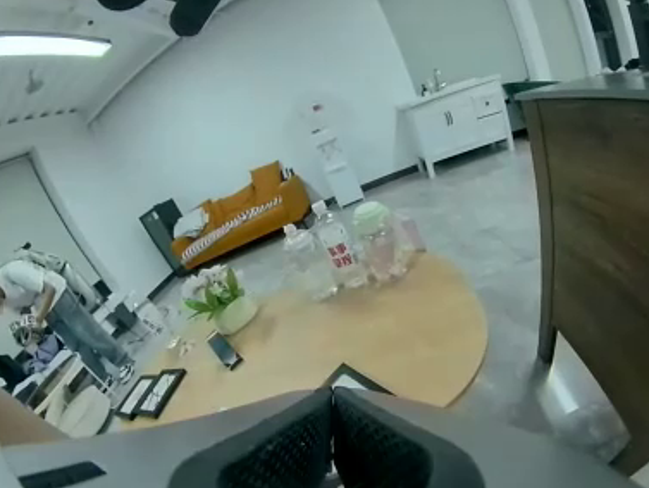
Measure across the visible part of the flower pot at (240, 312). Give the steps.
Physical size ≈ 13.2 cm
Opposite edges: (218, 330), (254, 301)
Size in pixels = √((254 - 218)² + (330 - 301)²) = 46 px
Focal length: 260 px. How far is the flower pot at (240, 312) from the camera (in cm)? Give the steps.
Depth = focal length · physical size / size in pixels = 260 · 13.2 / 46 = 74.6 cm
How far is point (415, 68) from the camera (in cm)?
246.9
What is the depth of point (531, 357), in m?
0.685
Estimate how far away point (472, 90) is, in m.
2.075
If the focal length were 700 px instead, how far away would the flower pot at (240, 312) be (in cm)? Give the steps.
Depth = focal length · physical size / size in pixels = 700 · 13.2 / 46 = 200.9 cm
